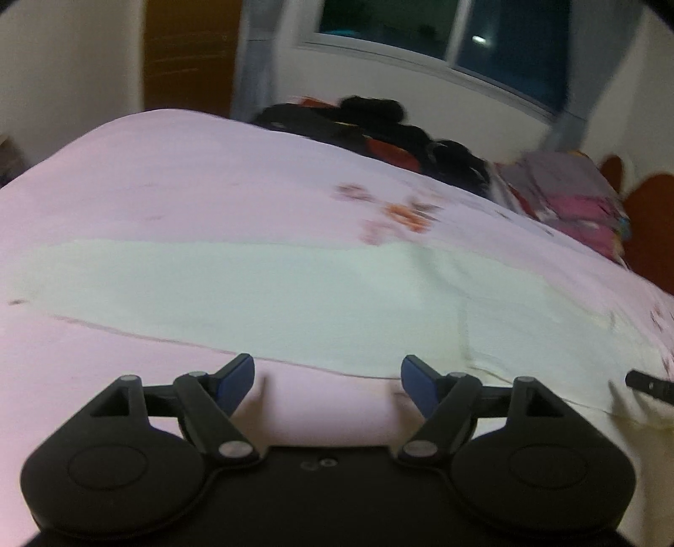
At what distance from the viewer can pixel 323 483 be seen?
2.01 inches

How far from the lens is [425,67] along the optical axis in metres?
1.437

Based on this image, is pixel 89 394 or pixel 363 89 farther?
pixel 363 89

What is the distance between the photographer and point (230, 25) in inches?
54.04

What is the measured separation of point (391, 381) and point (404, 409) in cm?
2.2

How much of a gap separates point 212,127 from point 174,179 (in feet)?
0.608

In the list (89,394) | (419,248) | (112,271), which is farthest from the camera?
(419,248)

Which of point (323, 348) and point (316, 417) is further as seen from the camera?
point (323, 348)

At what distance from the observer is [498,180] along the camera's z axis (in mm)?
1368

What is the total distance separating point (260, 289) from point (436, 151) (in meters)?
1.111

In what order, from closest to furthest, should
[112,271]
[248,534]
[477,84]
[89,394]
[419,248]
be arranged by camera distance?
[248,534] → [89,394] → [112,271] → [419,248] → [477,84]

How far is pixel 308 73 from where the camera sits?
5.141 ft

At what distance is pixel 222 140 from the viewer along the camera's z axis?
1.357 feet

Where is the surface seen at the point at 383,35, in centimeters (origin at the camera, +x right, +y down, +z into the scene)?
(31.7, -146.3, 138.1)

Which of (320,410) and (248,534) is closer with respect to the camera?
(248,534)

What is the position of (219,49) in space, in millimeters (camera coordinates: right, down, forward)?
(-704, -1511, 1496)

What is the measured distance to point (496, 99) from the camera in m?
1.430

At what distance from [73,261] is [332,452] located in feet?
0.931

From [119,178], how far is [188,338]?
26.6 cm

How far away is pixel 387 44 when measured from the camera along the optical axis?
141.1 cm

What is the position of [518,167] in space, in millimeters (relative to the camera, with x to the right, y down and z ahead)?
(1067, -664, 1445)

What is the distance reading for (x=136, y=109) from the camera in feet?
6.055

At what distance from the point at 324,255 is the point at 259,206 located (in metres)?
0.094
